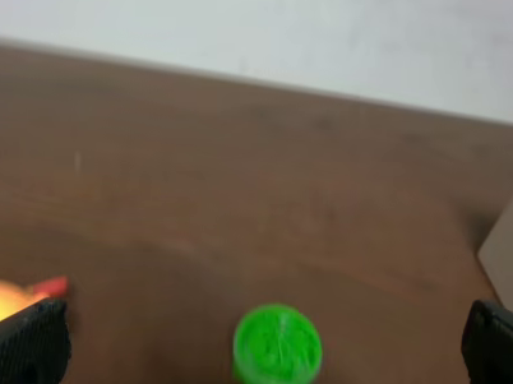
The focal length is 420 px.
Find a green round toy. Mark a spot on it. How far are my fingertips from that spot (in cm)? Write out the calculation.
Where the fingertips would meet: pixel (256, 322), depth ≈ 9.5 cm
Green round toy: pixel (276, 346), depth ≈ 23.6 cm
Ahead = object depth − fingertip depth = 23.6 − 9.5 = 14.1 cm
Right of the fingertips ≈ 1.0 cm
Down from the fingertips ≈ 6.4 cm
Total distance = √(ahead² + right² + down²) = √(14.1² + 1.0² + 6.4²) = 15.5 cm
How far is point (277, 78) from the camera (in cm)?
58.3
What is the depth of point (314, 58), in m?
0.562
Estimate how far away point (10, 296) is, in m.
0.223
